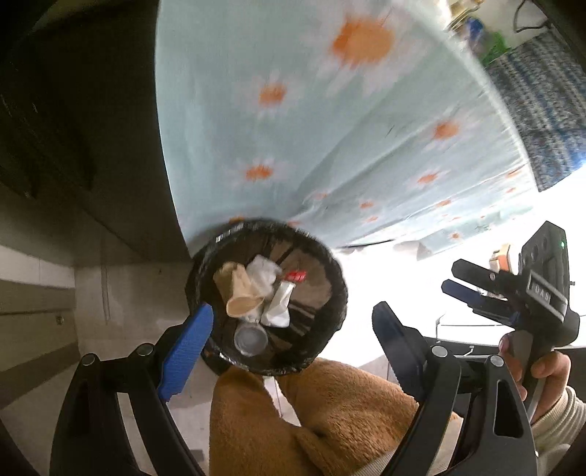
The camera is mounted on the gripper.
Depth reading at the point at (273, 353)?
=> 368mm
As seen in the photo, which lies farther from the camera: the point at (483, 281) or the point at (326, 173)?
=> The point at (326, 173)
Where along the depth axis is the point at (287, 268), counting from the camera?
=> 446mm
